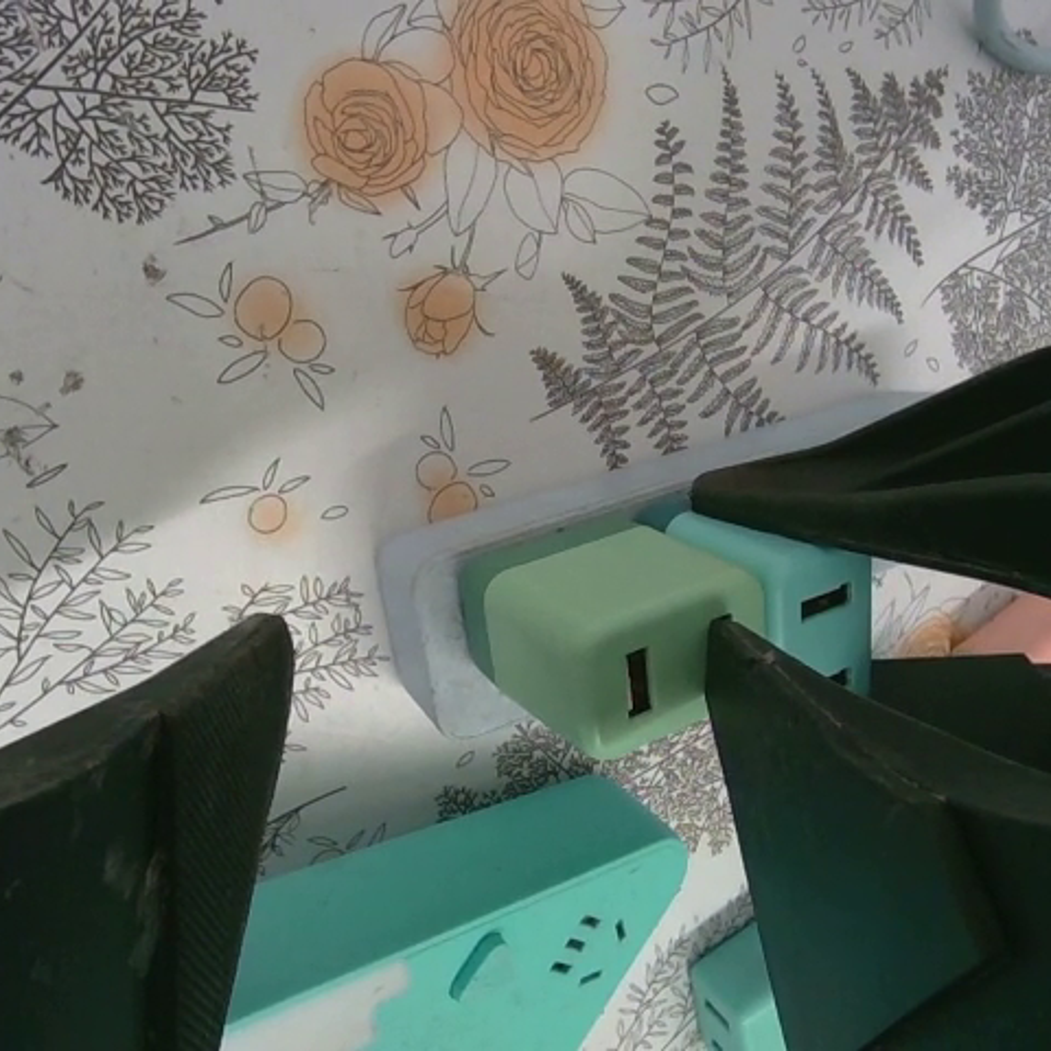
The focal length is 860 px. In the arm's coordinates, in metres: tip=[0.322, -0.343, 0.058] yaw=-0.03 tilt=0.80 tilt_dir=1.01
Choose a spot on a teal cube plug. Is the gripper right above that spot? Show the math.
Teal cube plug: at (813, 585)
Spot straight below the gripper: (493, 635)
Offset right in the image ≈ 0.055 m
Offset up in the image ≈ 0.007 m
Image right, in the arm's axes = (cos(yaw), sin(yaw)) = (cos(-0.03), sin(-0.03)) = (1.000, -0.030)
Image up, in the arm's axes = (-sin(yaw), cos(yaw)) = (0.030, 1.000)
Move = offset right × image right + offset up × image up = 0.055 × (1.000, -0.030) + 0.007 × (0.030, 1.000) = (0.055, 0.005) m
Goal = tip + move = (0.322, -0.343) + (0.055, 0.005) = (0.377, -0.338) m
Distance to move = √(0.055² + 0.005²) = 0.055 m
Lined up (within 0.02 m)? 0.055 ≥ 0.02, so no
